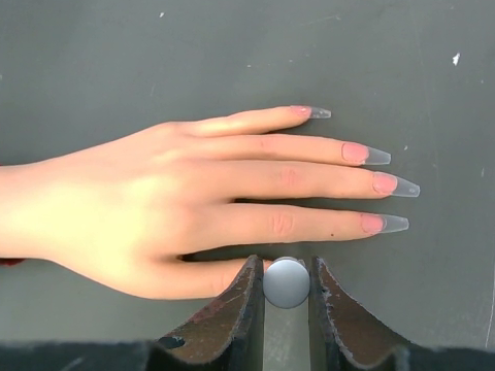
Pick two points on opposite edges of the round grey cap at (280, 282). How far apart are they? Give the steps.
Physical size ≈ 1.3 cm
Edges: (263, 282), (309, 282)
Size in pixels = 309 - 263 = 46 px
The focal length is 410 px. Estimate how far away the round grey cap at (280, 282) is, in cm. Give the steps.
Distance from the camera = focal length * physical size / size in pixels = 410 * 1.3 / 46 = 11.6 cm
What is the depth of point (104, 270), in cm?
18.4
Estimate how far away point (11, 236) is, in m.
0.186
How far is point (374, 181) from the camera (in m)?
0.187
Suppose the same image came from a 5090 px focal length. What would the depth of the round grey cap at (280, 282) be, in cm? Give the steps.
Distance from the camera = focal length * physical size / size in pixels = 5090 * 1.3 / 46 = 143.8 cm
